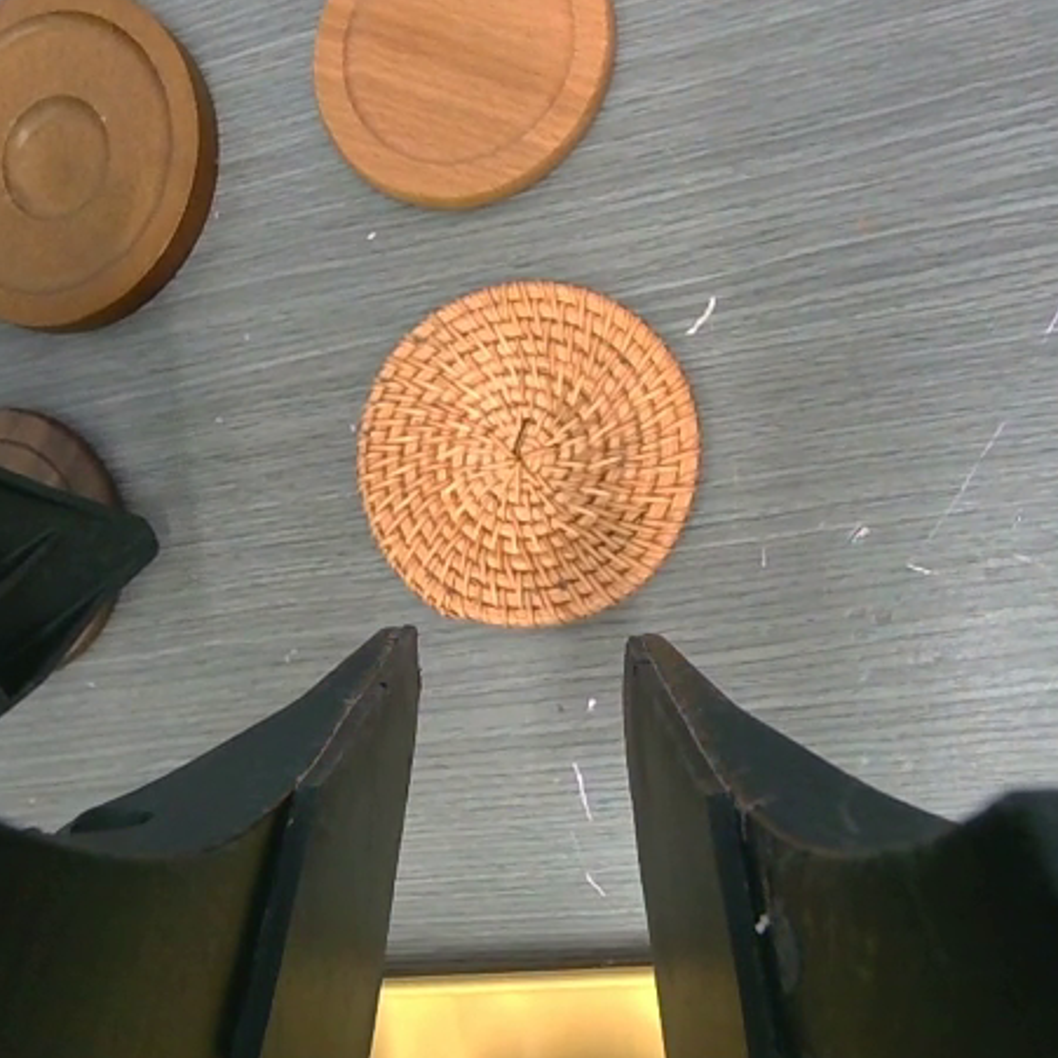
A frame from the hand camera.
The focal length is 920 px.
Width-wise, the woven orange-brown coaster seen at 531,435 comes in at 9.8 cm.
